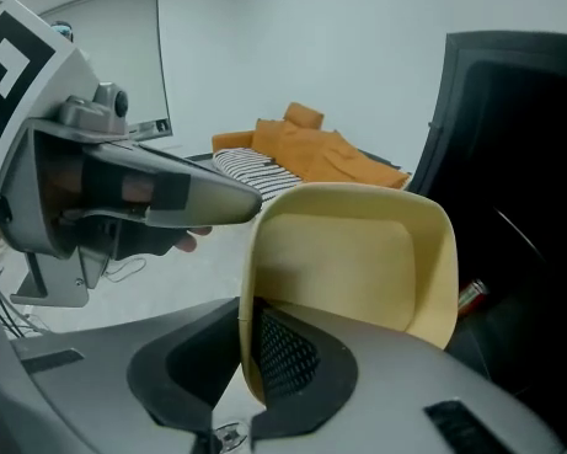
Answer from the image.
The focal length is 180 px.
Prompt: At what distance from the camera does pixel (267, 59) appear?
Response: About 4.6 feet.

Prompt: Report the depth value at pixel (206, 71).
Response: About 5.3 feet.

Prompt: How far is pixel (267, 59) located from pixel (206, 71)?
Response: About 2.7 feet.

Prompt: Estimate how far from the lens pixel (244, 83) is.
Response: About 5.9 feet.

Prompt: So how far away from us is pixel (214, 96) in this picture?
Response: About 6.0 feet.

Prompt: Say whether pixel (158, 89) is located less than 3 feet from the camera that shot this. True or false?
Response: False.

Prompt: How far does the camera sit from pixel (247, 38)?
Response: About 4.8 feet.

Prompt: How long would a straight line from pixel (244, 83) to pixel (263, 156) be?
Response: About 3.7 feet.

